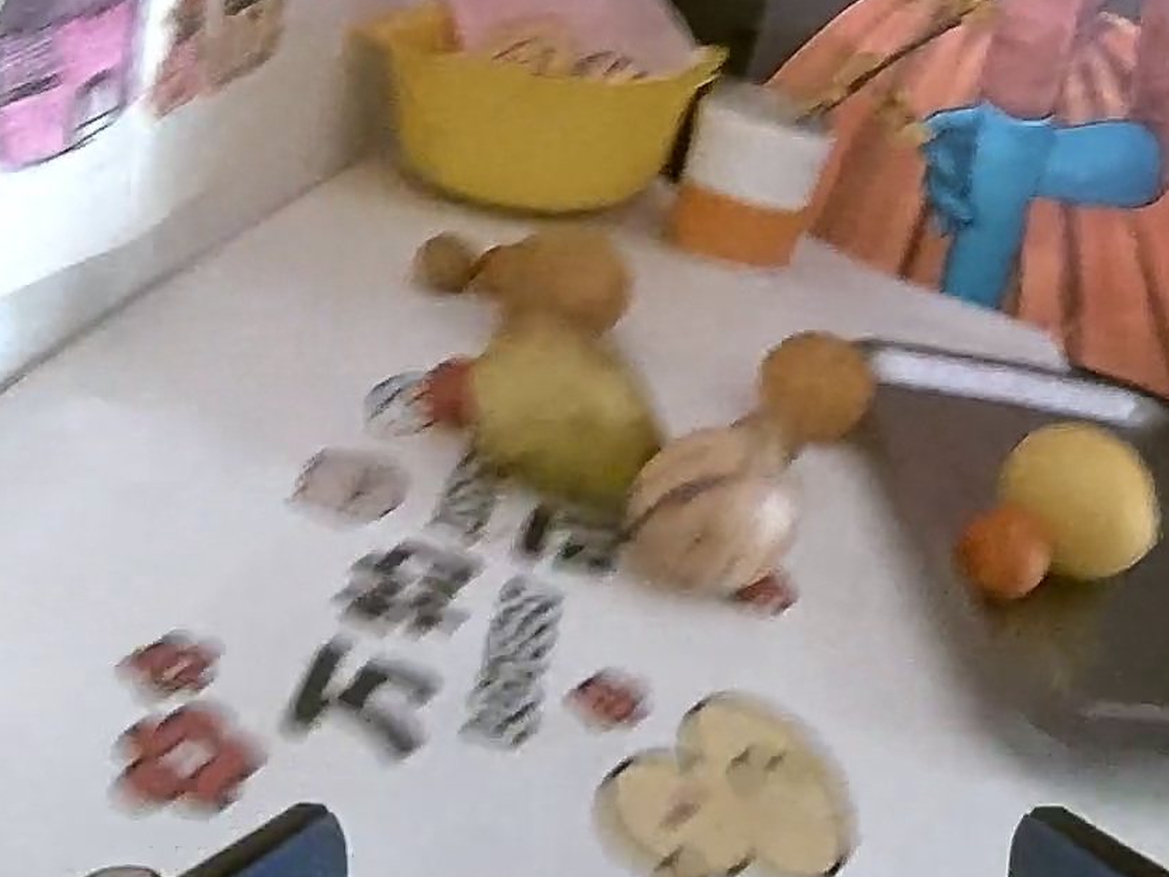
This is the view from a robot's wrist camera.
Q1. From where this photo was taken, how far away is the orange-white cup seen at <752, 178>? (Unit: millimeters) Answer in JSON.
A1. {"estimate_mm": 573}

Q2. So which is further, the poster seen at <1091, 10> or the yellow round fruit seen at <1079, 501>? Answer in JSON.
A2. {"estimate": "poster"}

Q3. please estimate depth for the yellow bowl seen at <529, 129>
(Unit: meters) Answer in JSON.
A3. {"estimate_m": 0.526}

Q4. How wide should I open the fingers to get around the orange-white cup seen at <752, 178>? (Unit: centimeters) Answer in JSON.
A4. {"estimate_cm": 7.8}

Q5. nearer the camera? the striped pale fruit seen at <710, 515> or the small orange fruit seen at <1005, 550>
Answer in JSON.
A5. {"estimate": "striped pale fruit"}

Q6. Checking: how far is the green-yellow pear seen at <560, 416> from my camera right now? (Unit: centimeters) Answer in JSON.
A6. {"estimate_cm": 31.3}

